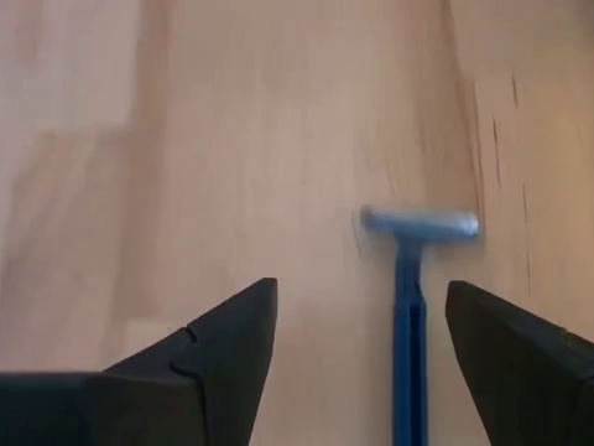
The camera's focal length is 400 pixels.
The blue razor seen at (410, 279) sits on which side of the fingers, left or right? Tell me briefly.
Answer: From what I can see, right.
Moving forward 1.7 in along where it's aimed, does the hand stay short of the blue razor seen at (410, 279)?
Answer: no
